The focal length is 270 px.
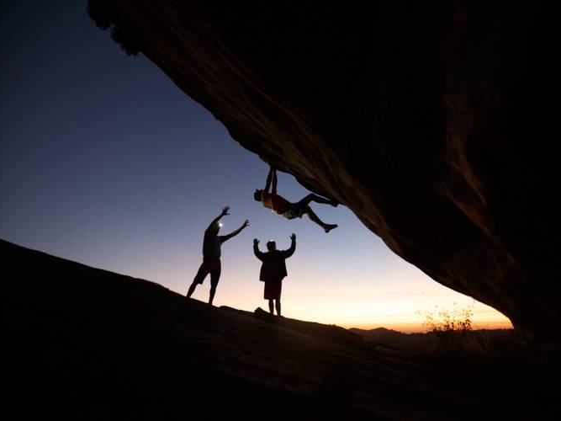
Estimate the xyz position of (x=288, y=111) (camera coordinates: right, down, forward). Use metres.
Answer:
(0.14, -1.57, 4.32)

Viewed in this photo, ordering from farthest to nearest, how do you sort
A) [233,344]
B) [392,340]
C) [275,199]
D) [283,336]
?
[392,340] > [275,199] > [283,336] > [233,344]

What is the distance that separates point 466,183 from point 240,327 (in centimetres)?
441

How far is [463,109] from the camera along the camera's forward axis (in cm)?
236

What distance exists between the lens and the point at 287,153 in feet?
22.6

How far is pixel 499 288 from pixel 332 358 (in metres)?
2.94

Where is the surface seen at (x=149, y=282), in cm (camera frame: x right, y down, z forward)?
(-323, 177, 674)

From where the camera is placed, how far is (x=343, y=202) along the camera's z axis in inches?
258

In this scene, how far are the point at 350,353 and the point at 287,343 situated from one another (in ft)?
5.91

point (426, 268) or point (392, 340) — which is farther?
point (392, 340)

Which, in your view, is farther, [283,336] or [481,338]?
[481,338]

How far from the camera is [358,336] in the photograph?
9.53m

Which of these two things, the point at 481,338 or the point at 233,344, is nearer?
the point at 233,344

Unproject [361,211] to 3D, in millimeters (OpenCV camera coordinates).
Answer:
(1803, 26, 6033)

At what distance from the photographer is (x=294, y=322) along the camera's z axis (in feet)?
28.9

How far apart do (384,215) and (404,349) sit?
7.69m

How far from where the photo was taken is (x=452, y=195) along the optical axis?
3.07 metres

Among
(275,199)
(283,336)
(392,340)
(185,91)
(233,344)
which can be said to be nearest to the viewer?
(233,344)

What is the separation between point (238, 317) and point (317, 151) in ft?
12.9

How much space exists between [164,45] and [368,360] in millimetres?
7789

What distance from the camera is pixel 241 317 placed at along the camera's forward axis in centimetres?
615

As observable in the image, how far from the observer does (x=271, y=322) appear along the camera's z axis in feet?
26.2

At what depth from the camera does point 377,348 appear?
8.97m
